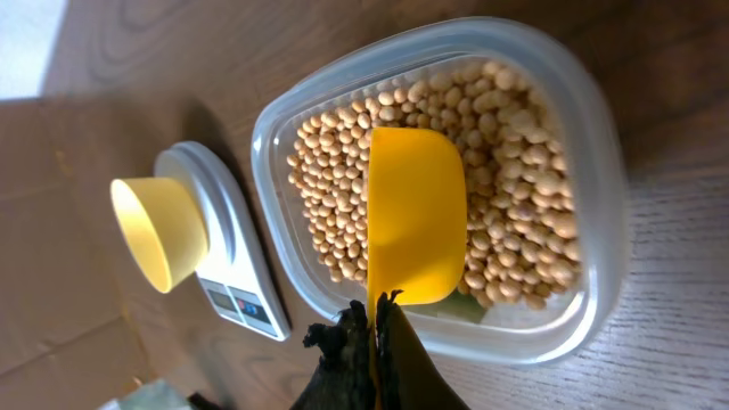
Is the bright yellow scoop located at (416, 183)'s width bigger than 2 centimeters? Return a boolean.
true
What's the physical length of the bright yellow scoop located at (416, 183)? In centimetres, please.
around 5.7 centimeters
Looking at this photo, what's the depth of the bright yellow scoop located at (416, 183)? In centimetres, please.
around 11.5 centimeters
